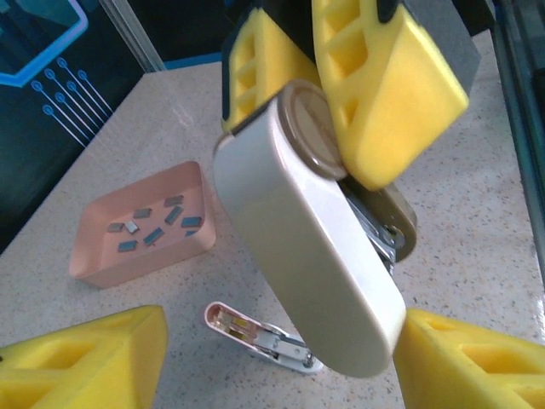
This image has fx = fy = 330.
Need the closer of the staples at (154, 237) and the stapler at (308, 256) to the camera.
the stapler
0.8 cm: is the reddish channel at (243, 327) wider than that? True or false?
true
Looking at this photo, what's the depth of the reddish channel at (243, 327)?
about 29.2 cm
